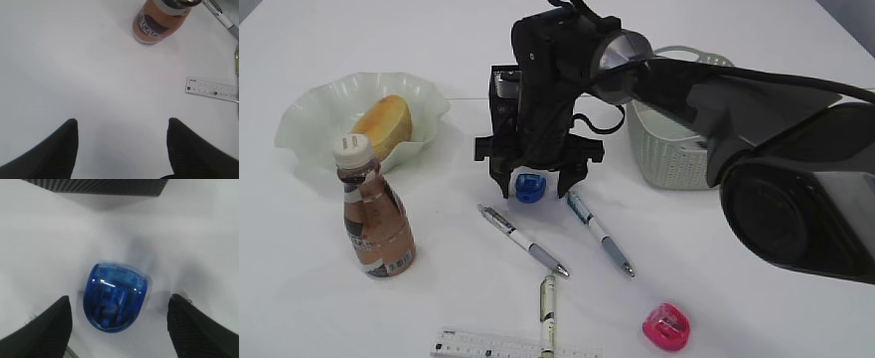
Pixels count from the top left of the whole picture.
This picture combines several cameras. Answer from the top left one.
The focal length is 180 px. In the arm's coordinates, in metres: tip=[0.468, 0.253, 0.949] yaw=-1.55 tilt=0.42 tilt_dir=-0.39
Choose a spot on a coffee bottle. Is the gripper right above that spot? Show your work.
Coffee bottle: pixel (158, 19)
Where the gripper would land: (101, 104)
Error right in the picture ≈ 0.060 m
Error up in the picture ≈ 0.112 m
Picture right, in the arm's axes = (cos(yaw), sin(yaw)) = (cos(-1.55), sin(-1.55)) = (0.021, -1.000)
Picture up, in the arm's axes = (-sin(yaw), cos(yaw)) = (1.000, 0.021)
Move = error right * picture right + error up * picture up = 0.060 * (0.021, -1.000) + 0.112 * (1.000, 0.021) = (0.113, -0.058) m
Target = tip + move = (0.468, 0.253) + (0.113, -0.058) = (0.581, 0.195) m
Length of the move = sqrt(0.113^2 + (-0.058)^2) = 0.127 m
Lined up (within 0.02 m)? 0.127 >= 0.02, so no
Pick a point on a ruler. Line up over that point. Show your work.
Ruler: pixel (210, 90)
Where the gripper would land: (101, 104)
Error right in the picture ≈ 0.198 m
Error up in the picture ≈ 0.026 m
Picture right, in the arm's axes = (cos(yaw), sin(yaw)) = (cos(-1.55), sin(-1.55)) = (0.021, -1.000)
Picture up, in the arm's axes = (-sin(yaw), cos(yaw)) = (1.000, 0.021)
Move = error right * picture right + error up * picture up = 0.198 * (0.021, -1.000) + 0.026 * (1.000, 0.021) = (0.030, -0.197) m
Target = tip + move = (0.468, 0.253) + (0.030, -0.197) = (0.498, 0.056) m
Length of the move = sqrt(0.030^2 + (-0.197)^2) = 0.199 m
Already lined up (within 0.02 m)? 0.199 >= 0.02, so no
